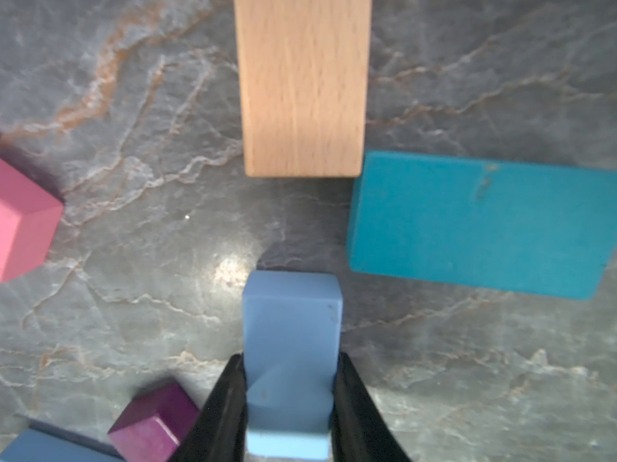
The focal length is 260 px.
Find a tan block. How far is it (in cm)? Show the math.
Position in the image: (302, 85)
Opposite edges: (240, 87), (366, 87)
Span in the image = 366 - 240 = 126 px
Physical span ≈ 2.9 cm
Depth = focal length × physical span / span in the image = 260 × 2.9 / 126 = 6.0 cm
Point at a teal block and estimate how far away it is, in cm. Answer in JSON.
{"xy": [483, 222], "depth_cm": 6.3}
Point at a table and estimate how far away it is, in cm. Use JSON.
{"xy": [136, 255], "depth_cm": 9.4}
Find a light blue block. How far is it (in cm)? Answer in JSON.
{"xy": [291, 319], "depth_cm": 7.8}
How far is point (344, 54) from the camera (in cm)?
5.7
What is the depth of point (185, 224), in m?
0.09
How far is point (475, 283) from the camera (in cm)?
6.8
